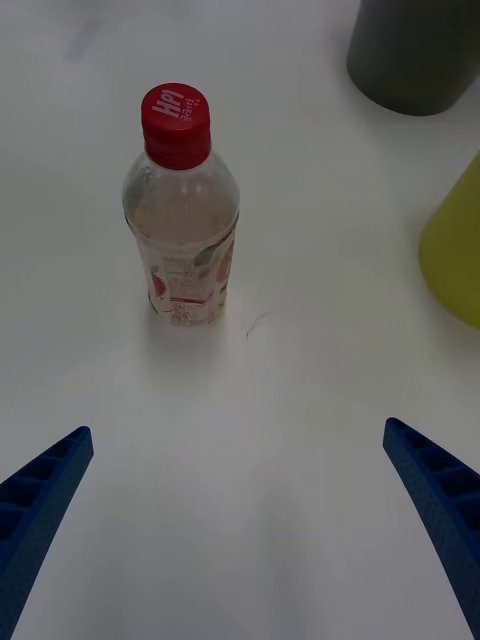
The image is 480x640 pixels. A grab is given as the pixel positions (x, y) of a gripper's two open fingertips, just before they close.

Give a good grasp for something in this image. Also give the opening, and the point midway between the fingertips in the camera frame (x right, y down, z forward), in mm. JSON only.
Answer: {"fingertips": [[129, 156], [230, 167]], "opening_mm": 50, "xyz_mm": [-27, -80, 193]}

